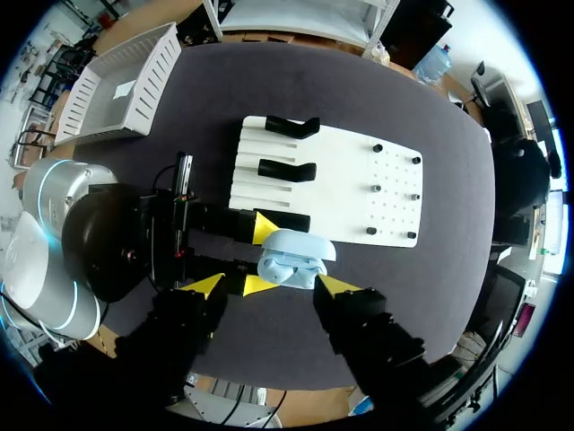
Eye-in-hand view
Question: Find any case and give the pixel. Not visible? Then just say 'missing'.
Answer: x=292, y=262

